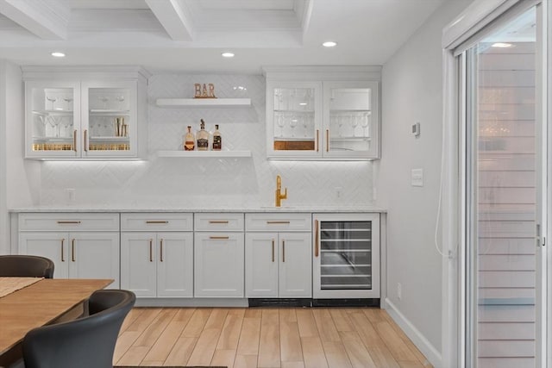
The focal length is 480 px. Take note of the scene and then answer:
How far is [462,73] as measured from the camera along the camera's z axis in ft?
9.59

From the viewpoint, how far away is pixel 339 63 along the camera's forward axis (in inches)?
186

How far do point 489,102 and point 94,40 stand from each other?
320cm

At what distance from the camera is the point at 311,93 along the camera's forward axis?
16.0 ft

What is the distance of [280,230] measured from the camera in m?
4.65

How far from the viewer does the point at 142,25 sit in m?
4.07

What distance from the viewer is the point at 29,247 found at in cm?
464

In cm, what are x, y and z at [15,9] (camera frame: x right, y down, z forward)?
(-179, -120, 327)

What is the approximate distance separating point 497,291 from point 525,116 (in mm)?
931

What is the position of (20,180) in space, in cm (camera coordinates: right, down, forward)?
(-257, -3, 480)

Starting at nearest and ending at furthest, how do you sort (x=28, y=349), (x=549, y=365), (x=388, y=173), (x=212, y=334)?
1. (x=28, y=349)
2. (x=549, y=365)
3. (x=212, y=334)
4. (x=388, y=173)

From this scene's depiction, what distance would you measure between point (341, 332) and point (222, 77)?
293 cm

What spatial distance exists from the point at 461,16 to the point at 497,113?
2.02 feet

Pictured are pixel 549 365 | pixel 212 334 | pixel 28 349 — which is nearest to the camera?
pixel 28 349

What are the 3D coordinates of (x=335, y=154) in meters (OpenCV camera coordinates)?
(0.61, -0.30, 4.88)

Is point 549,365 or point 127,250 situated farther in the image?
point 127,250

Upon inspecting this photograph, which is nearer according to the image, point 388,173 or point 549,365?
point 549,365

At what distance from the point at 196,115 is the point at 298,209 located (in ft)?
5.25

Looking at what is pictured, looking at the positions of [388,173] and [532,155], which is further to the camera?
[388,173]

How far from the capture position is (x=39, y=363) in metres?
1.56

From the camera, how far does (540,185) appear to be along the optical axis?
80.0 inches

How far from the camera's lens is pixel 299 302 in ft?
15.4

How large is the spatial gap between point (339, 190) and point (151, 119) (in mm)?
2197
